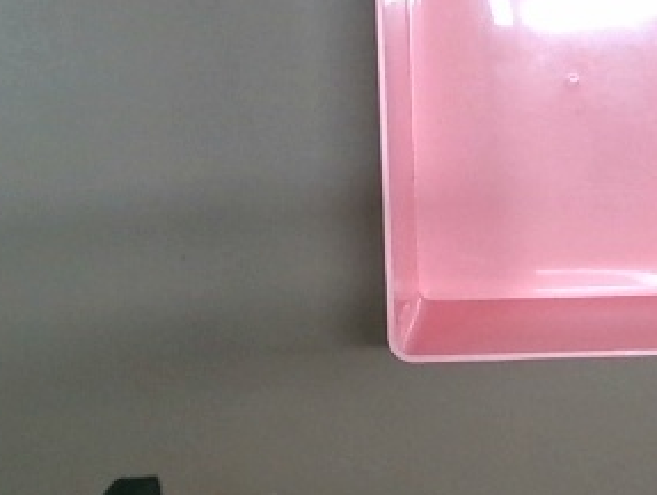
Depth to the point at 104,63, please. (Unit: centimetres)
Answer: Roughly 63 centimetres from the viewpoint.
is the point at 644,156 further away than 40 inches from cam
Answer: no
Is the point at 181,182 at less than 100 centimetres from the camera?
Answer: yes
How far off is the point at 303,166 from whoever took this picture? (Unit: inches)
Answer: Somewhere near 24 inches.
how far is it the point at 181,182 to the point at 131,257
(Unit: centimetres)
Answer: About 7 centimetres.
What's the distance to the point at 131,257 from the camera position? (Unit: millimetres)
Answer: Looks like 657 millimetres.
